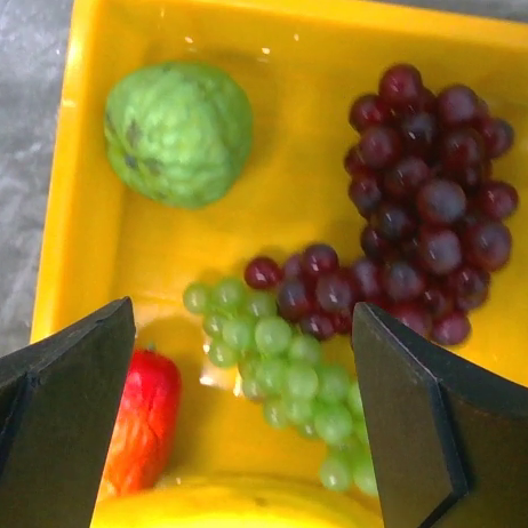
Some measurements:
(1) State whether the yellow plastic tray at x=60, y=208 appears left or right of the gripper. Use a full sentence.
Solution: The side of the gripper that the yellow plastic tray at x=60, y=208 is on is the left.
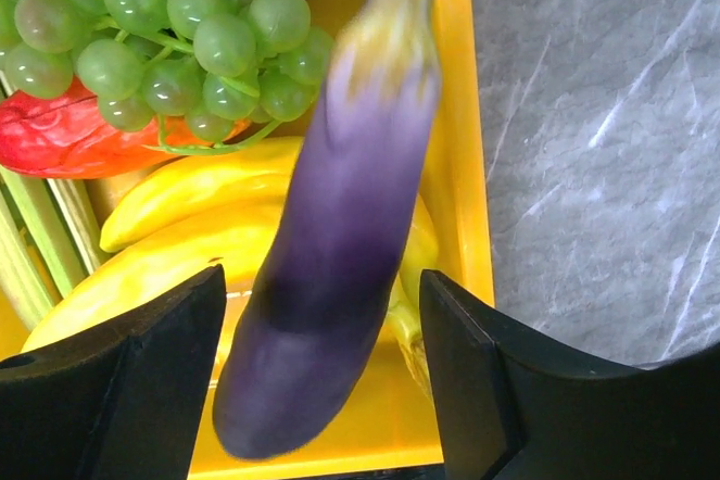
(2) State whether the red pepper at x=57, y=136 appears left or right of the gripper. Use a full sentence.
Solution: The side of the gripper that the red pepper at x=57, y=136 is on is the left.
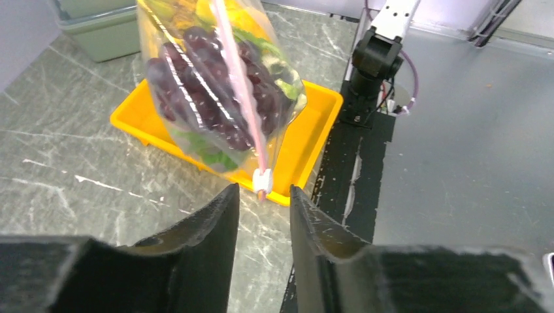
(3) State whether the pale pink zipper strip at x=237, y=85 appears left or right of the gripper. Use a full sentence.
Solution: The side of the gripper that the pale pink zipper strip at x=237, y=85 is on is the left.
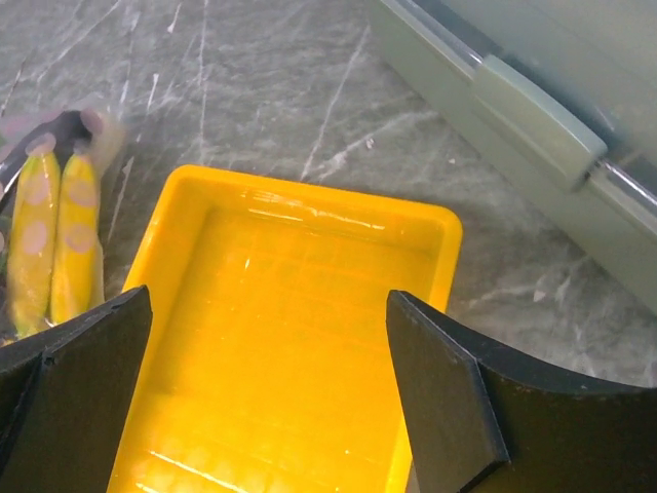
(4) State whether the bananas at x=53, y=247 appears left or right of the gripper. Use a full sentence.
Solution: The side of the gripper that the bananas at x=53, y=247 is on is the left.
